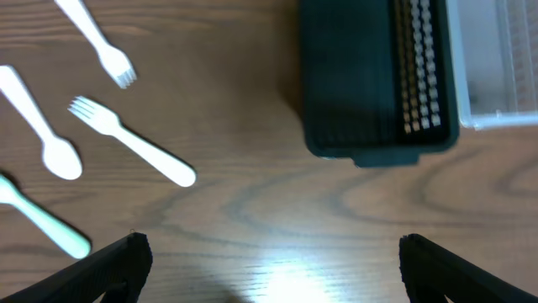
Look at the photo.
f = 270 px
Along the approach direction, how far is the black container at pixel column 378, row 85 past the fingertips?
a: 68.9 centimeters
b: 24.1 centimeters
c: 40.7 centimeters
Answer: b: 24.1 centimeters
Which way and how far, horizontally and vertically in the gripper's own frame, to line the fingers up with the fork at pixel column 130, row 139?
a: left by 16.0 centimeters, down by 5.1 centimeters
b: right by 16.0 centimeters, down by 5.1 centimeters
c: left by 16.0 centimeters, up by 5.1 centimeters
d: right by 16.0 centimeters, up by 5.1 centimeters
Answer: a: left by 16.0 centimeters, down by 5.1 centimeters
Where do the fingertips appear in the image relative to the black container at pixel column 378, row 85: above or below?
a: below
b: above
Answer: a: below
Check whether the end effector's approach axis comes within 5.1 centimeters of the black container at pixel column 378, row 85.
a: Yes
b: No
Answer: b: No
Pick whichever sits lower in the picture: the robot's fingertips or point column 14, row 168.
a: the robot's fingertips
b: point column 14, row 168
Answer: a: the robot's fingertips
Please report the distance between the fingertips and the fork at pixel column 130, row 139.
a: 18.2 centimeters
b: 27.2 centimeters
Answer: b: 27.2 centimeters
